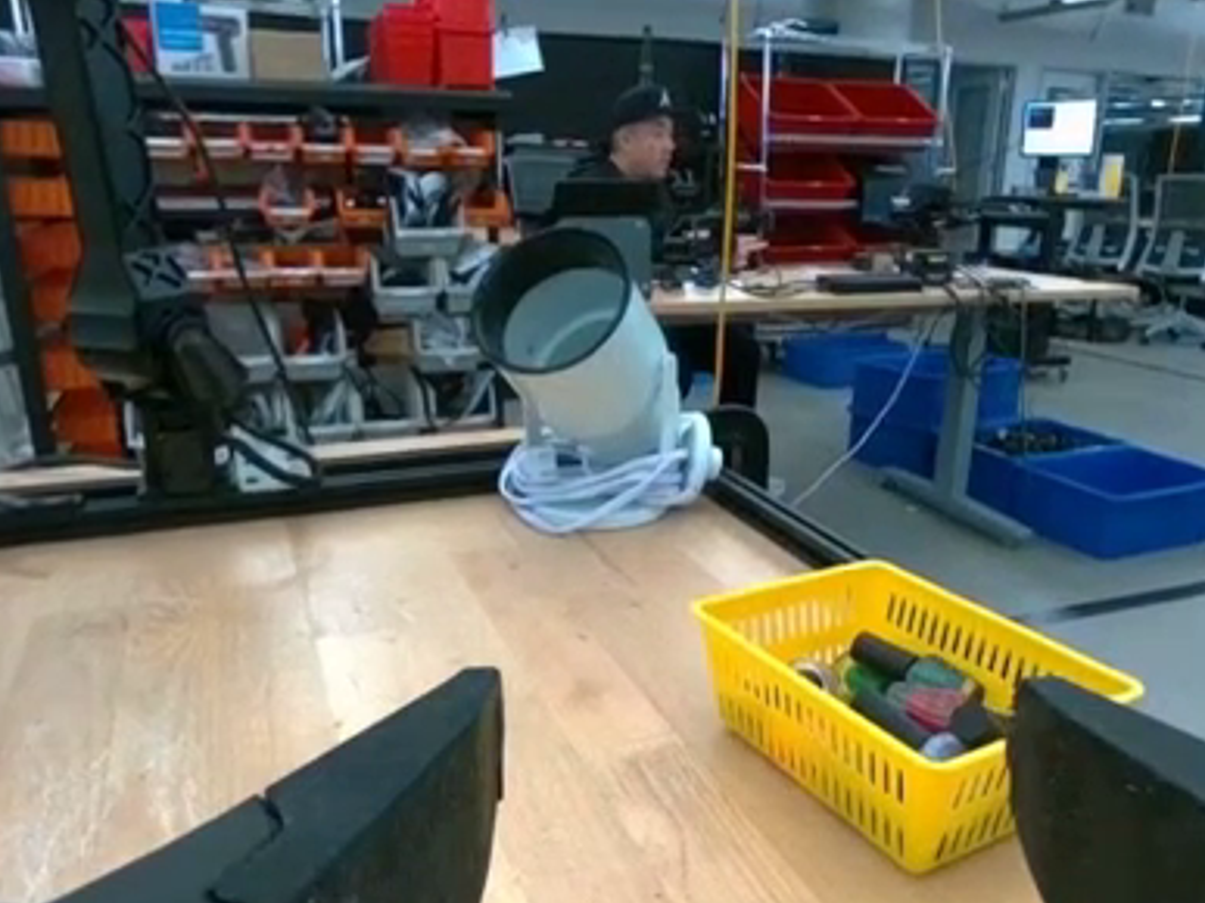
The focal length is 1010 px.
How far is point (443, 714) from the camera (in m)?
0.092
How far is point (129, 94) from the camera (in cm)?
61.3
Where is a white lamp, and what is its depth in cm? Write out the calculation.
Pixel: (614, 459)
Edges: (510, 251), (635, 525)
Size in the image = √((635 - 510)² + (525 - 251)²) = 301 px
True size ≈ 20.1 cm
Depth = focal length · true size / size in the image = 1010 · 20.1 / 301 = 67.4 cm
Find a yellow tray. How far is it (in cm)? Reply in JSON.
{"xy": [926, 808], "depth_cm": 34.3}
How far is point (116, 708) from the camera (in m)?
0.461
